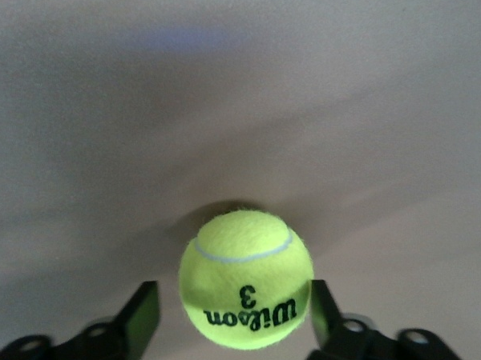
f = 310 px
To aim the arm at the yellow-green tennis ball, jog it 0.007 m to the right and 0.024 m up.
